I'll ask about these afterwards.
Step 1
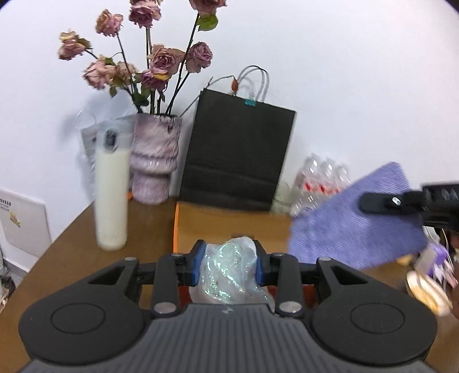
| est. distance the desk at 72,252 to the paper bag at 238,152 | 17.5 inches |
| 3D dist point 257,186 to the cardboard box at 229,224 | 5.6 inches |
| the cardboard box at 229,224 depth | 18.9 inches |
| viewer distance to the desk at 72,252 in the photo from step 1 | 12.0 inches |
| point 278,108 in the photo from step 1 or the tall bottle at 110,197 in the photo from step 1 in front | the tall bottle at 110,197 in the photo from step 1 |
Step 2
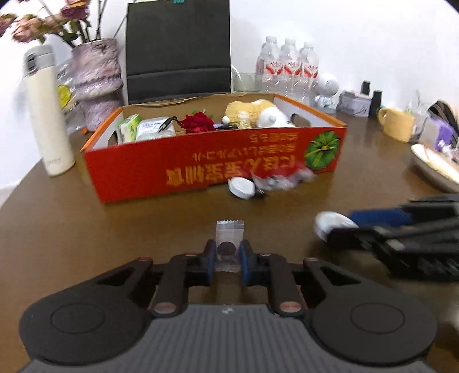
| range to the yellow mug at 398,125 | 17.3 inches |
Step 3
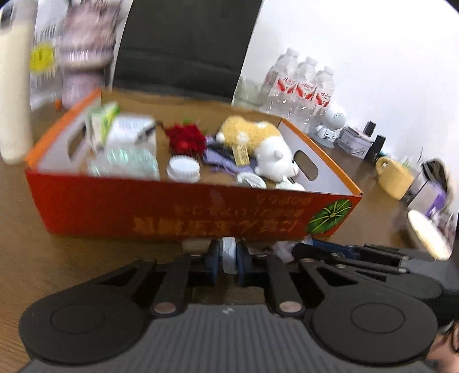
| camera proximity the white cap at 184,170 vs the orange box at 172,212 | the orange box |
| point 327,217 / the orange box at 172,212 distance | 6.5 inches |
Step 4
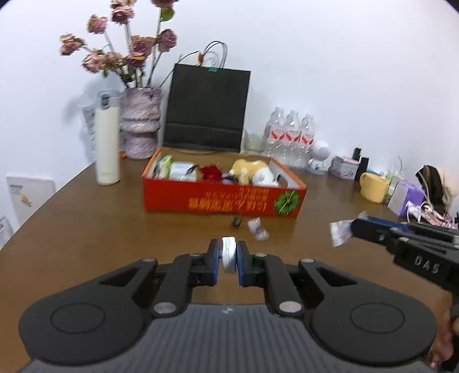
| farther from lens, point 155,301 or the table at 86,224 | the table at 86,224 |
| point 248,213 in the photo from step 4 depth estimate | 16.9 inches |
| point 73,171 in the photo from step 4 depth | 30.1 inches |
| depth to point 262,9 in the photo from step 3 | 15.0 inches |
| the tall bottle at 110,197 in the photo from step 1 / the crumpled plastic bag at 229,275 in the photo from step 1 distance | 11.4 inches |
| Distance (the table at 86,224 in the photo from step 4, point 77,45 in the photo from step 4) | 21.4 inches |
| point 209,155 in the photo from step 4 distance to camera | 23.3 inches |
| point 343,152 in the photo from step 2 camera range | 14.0 inches |
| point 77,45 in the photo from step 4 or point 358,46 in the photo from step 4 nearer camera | point 77,45 in the photo from step 4 |
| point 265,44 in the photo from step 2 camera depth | 20.0 inches |
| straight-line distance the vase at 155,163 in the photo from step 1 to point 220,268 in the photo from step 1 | 17.8 inches |
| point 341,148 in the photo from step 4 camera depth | 33.5 inches |
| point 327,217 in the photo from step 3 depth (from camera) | 8.6 inches |
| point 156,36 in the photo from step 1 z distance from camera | 18.9 inches |
